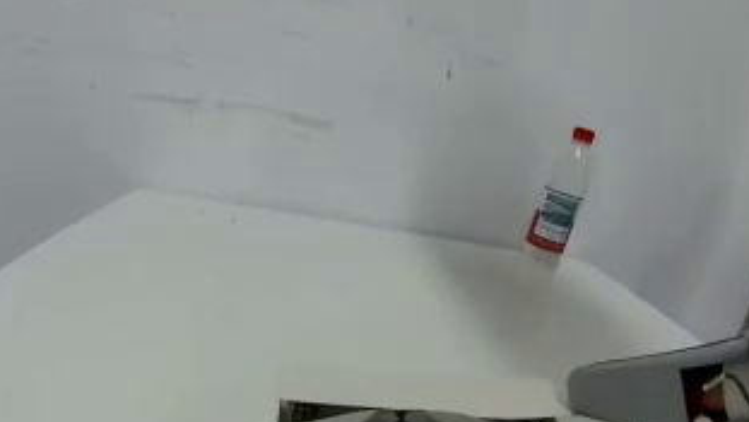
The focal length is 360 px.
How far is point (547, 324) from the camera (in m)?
0.396
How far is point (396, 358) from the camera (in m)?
0.286
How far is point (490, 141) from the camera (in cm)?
57.8
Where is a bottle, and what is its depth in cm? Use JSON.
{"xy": [567, 191], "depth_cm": 51.4}
